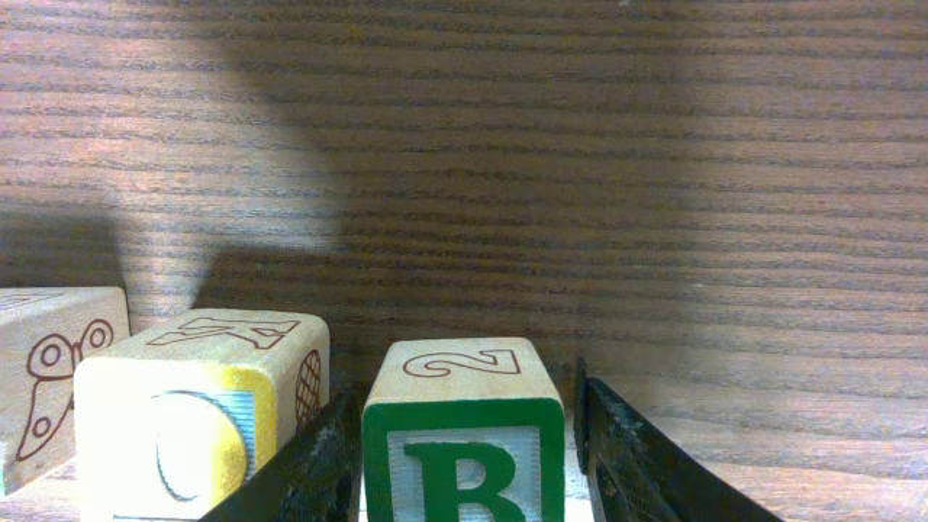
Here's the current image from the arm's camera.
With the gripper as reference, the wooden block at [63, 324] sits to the left.
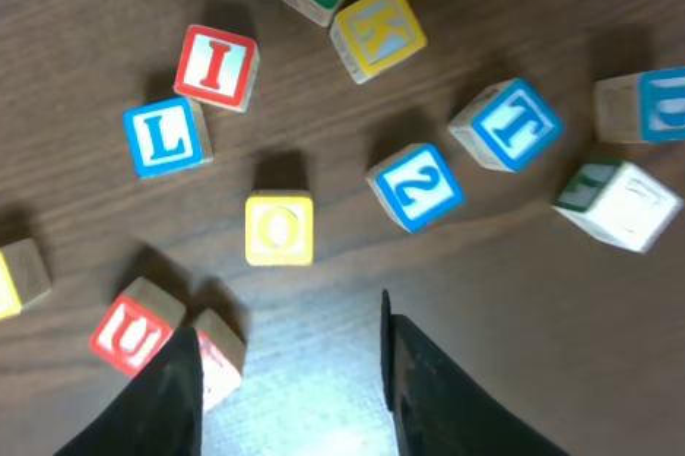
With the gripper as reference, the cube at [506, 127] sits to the right.
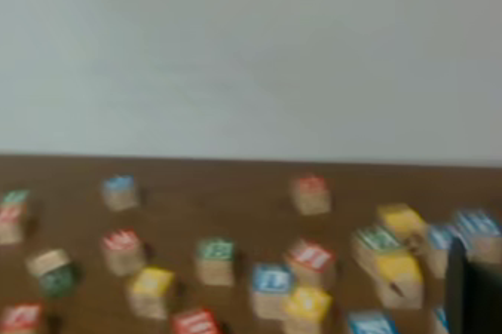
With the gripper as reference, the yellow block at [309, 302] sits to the right.
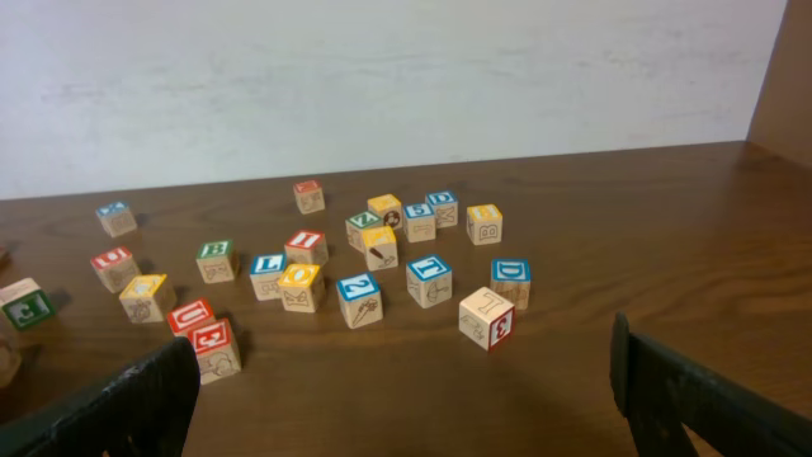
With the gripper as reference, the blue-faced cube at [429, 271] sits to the right.
